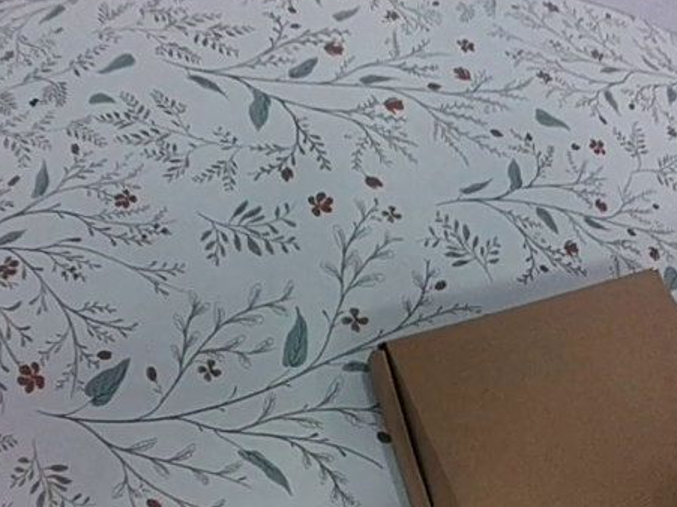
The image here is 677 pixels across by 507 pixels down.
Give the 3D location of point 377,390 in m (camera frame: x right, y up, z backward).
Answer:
(0.021, -0.073, -0.266)

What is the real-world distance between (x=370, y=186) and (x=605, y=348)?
0.18m

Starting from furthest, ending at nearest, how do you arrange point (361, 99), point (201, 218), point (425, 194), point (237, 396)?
point (361, 99), point (425, 194), point (201, 218), point (237, 396)

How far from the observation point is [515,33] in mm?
432

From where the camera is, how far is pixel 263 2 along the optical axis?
1.356 ft

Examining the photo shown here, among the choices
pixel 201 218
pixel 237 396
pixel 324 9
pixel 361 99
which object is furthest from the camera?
pixel 324 9

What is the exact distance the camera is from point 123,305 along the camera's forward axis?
281mm

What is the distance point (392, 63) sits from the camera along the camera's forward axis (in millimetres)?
391

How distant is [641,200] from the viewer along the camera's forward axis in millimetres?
358

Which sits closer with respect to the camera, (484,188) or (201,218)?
(201,218)

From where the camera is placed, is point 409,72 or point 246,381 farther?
point 409,72

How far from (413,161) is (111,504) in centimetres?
28.5

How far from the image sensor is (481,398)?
232 millimetres

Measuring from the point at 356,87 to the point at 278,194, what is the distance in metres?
0.11

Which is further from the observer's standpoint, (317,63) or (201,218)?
(317,63)

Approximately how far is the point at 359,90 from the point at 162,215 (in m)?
0.17

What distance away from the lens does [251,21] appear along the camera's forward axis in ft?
1.31

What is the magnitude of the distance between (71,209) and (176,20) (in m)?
0.19

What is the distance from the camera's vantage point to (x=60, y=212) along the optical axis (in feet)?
1.00

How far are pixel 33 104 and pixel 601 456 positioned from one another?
0.45 metres

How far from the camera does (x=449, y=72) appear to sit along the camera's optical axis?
0.39 metres

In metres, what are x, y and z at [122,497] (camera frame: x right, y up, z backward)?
(-0.116, -0.126, -0.233)

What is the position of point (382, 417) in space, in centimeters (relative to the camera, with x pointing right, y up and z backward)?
(2.3, -8.9, -26.7)
